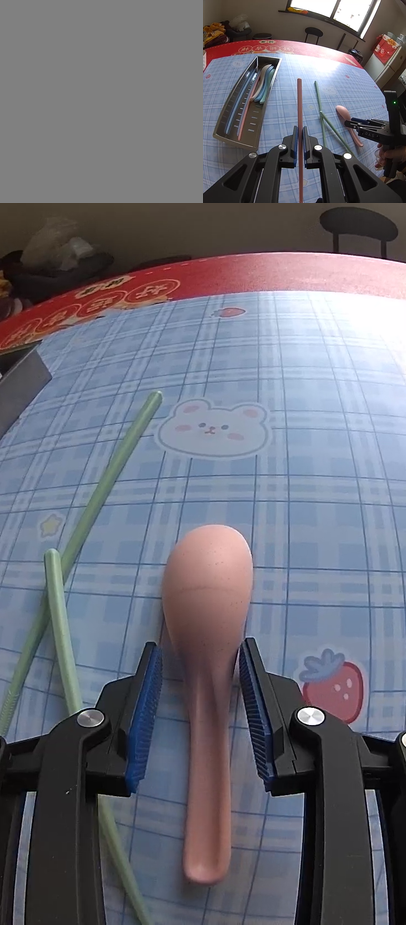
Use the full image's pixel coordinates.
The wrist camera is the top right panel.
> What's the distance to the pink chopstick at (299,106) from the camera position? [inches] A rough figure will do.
Depth: 6 inches.
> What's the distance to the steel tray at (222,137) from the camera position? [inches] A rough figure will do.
Depth: 4 inches.
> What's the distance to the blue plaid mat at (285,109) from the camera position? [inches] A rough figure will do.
Depth: 9 inches.
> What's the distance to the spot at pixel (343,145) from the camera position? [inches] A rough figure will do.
Depth: 9 inches.
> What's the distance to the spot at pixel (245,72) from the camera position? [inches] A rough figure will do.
Depth: 9 inches.
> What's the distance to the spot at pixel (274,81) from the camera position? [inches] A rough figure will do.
Depth: 11 inches.
